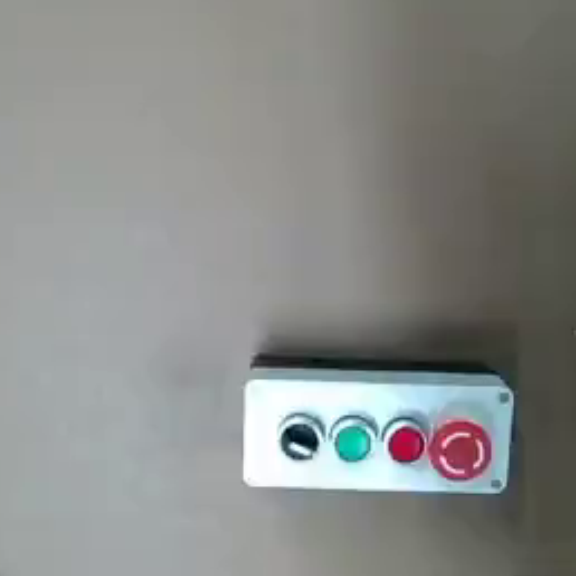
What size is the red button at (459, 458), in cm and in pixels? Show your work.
Actual span ≈ 3.7 cm
Endpoints: (459, 420), (459, 481)
Span in the image = 481 - 420 = 61 px
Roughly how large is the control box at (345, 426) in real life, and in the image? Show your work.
Actual span ≈ 17.0 cm
Endpoints: (243, 423), (511, 433)
Span in the image = sqrt((511 - 243)^2 + (433 - 423)^2) = 268 px
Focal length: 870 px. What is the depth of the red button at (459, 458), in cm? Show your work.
Depth = focal length * actual span / span in the image = 870 * 3.7 / 61 = 52.8 cm
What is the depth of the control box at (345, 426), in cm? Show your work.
Depth = focal length * actual span / span in the image = 870 * 17.0 / 268 = 55.2 cm
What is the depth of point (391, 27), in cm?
57.1
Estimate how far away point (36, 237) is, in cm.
59.1
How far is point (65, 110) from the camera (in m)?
0.577
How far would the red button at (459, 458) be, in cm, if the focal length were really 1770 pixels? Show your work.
Depth = focal length * actual span / span in the image = 1770 * 3.7 / 61 = 107.4 cm
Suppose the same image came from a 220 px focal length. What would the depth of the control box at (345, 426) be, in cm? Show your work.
Depth = focal length * actual span / span in the image = 220 * 17.0 / 268 = 14.0 cm
